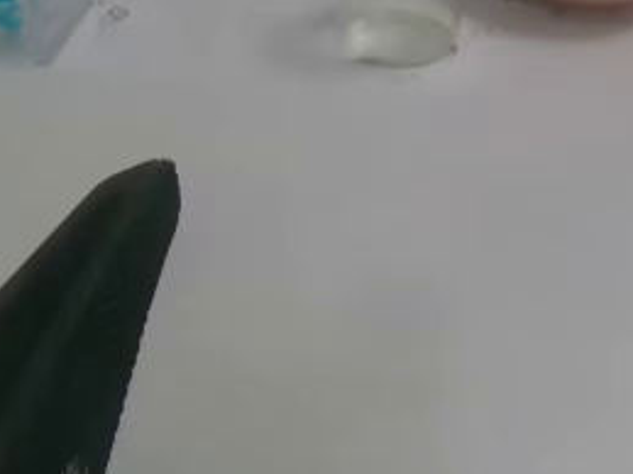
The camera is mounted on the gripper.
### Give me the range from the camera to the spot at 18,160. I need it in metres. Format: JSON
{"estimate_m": 0.406}

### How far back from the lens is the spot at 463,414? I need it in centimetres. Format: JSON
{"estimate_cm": 27.6}

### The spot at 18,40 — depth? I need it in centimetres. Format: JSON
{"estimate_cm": 48.5}

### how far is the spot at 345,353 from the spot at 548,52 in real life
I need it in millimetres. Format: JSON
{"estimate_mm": 256}

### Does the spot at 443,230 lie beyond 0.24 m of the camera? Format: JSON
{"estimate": true}

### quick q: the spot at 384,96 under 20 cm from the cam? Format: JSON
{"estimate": false}

